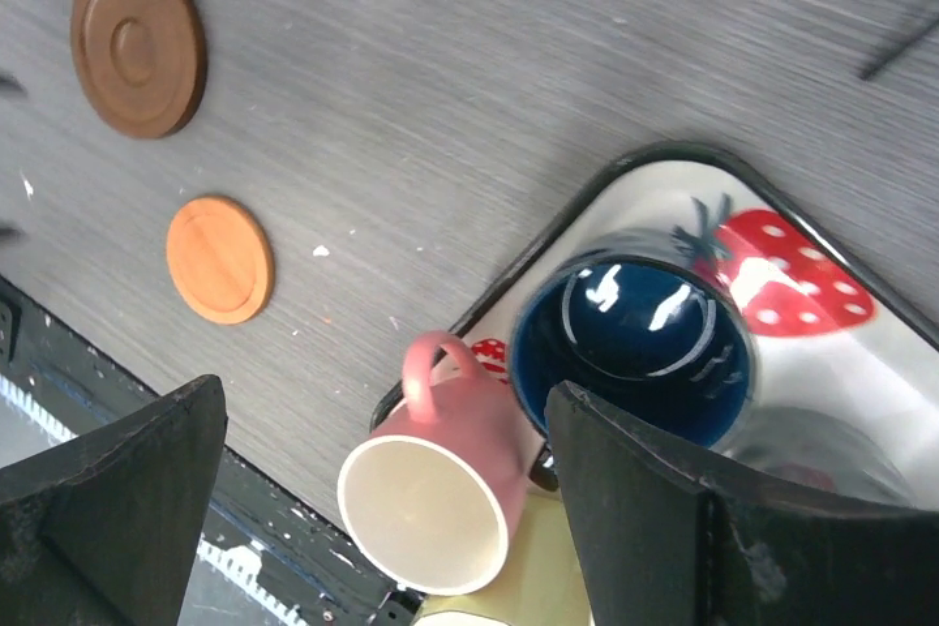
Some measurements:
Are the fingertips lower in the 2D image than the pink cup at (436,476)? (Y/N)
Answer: N
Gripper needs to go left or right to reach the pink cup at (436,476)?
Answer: right
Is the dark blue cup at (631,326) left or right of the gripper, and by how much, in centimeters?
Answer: right by 12.2 cm
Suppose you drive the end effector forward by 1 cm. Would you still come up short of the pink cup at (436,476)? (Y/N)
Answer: Y
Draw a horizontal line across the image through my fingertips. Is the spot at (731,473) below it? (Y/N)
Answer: Y
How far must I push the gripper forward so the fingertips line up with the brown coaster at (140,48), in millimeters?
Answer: 283 mm
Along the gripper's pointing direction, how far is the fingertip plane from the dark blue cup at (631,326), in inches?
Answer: 3.8 in
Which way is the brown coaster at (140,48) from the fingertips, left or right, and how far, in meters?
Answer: left by 0.160 m
